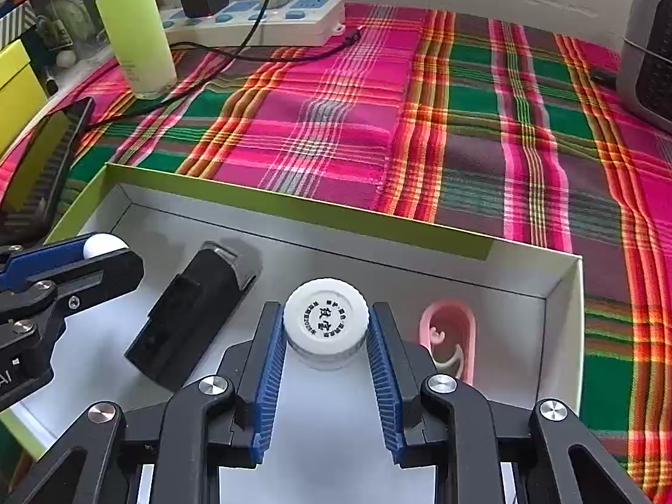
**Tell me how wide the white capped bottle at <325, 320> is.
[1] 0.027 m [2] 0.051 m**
[1] 0.027 m

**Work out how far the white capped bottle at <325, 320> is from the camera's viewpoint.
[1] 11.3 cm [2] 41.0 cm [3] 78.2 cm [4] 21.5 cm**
[1] 11.3 cm

